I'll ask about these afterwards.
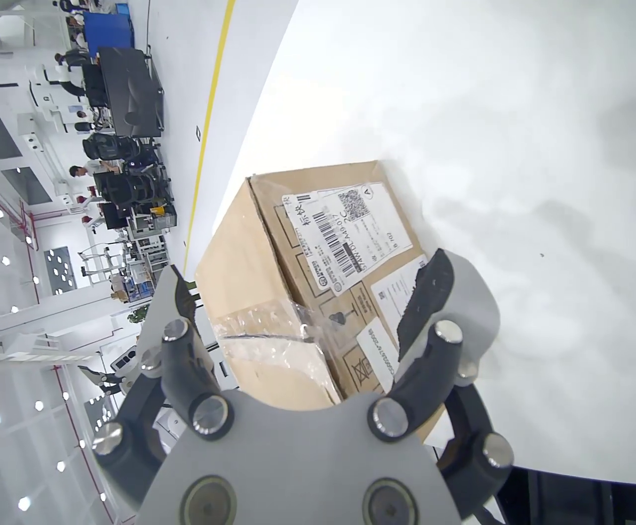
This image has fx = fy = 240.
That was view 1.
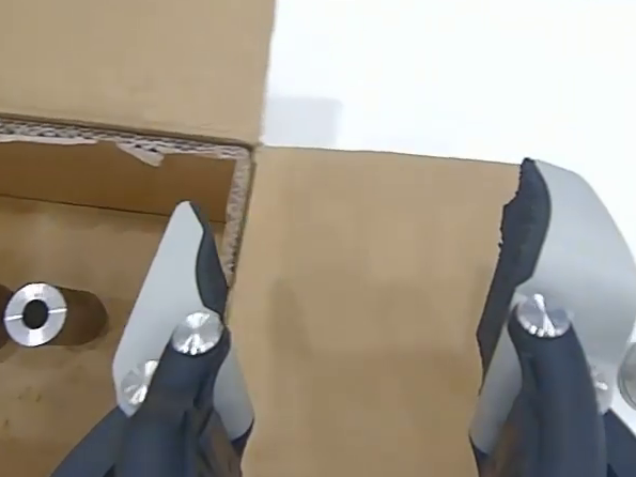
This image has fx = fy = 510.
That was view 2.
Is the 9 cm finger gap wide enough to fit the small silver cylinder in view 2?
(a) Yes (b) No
a
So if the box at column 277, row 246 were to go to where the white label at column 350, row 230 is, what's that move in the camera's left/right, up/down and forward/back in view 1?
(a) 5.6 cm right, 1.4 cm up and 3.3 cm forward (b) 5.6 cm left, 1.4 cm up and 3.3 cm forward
a
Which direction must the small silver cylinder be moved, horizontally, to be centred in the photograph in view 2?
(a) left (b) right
b
